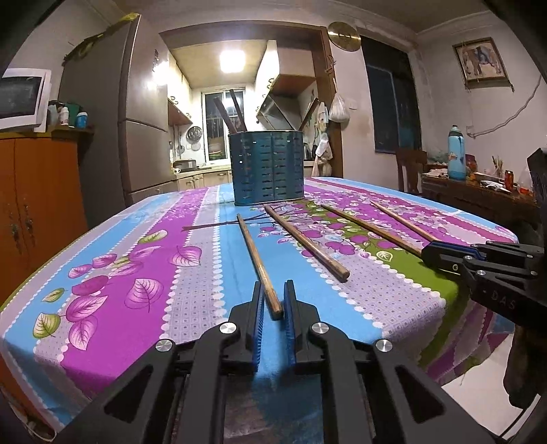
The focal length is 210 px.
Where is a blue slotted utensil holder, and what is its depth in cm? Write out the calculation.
Pixel: (269, 167)
Opposite edges: (231, 169), (303, 165)
Span in pixels = sqrt((303 - 231)**2 + (169 - 165)**2) = 72 px
Physical span ~ 14.1 cm
Distance from the camera = focal length * physical span / span in pixels = 210 * 14.1 / 72 = 41.1 cm
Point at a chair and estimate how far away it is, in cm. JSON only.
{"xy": [409, 171], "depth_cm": 170.0}
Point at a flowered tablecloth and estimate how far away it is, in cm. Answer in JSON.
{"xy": [143, 259], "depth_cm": 19.4}
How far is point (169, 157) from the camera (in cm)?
122.8
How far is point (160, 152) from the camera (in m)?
1.083
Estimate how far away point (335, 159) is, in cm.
161.8
